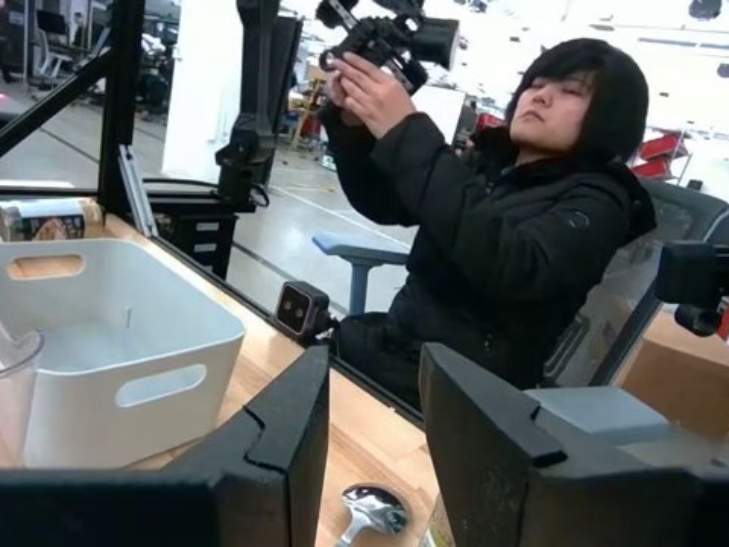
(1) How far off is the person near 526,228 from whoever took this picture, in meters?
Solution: The camera is 0.601m from the person near 526,228.
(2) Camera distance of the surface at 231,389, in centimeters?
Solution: 40.4cm or so.
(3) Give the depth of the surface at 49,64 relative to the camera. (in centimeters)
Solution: The depth is 364.8cm.
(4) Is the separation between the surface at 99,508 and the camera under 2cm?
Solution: No.
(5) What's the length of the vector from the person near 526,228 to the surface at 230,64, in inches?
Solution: Approximately 119.7in.
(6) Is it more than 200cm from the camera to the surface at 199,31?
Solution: Yes.
